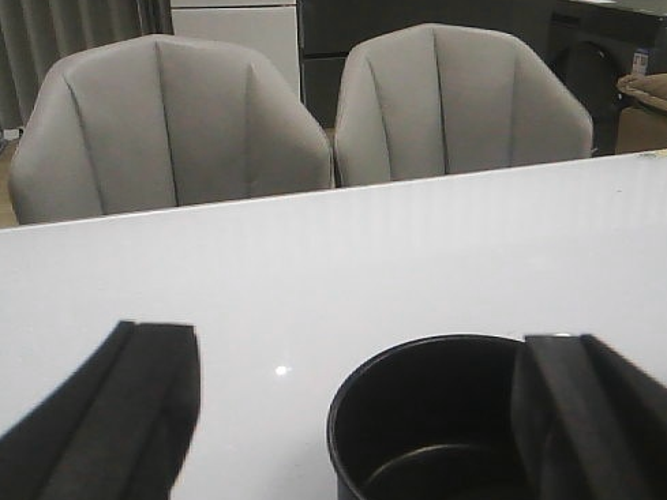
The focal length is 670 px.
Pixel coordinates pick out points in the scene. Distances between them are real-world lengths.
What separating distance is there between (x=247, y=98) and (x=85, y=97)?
0.245m

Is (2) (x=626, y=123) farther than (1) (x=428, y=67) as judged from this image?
Yes

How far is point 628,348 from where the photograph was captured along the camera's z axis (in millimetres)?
573

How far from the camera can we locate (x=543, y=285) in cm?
67.9

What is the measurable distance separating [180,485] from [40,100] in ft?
2.461

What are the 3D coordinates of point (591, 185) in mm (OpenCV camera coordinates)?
(363, -90, 929)

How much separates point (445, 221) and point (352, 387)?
0.461 meters

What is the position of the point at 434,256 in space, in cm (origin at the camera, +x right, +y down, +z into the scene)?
(11.3, 0.8, 74.4)

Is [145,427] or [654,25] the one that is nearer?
[145,427]

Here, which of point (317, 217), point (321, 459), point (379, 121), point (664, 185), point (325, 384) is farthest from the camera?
point (379, 121)

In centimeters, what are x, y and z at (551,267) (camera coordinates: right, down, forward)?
(23.4, 1.9, 71.2)

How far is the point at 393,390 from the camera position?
1.448 ft

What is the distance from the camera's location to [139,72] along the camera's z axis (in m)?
1.081

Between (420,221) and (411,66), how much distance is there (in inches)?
18.77

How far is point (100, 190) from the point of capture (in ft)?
3.446

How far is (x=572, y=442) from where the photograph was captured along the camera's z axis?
8.5 centimetres

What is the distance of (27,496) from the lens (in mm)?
73

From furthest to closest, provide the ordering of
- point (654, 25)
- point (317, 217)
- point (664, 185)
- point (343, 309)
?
1. point (654, 25)
2. point (664, 185)
3. point (317, 217)
4. point (343, 309)

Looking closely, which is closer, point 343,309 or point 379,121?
point 343,309

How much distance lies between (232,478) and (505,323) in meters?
0.288

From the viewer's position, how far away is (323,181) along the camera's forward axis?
1.079m

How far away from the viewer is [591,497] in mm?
79

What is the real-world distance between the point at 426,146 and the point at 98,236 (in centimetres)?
63.3
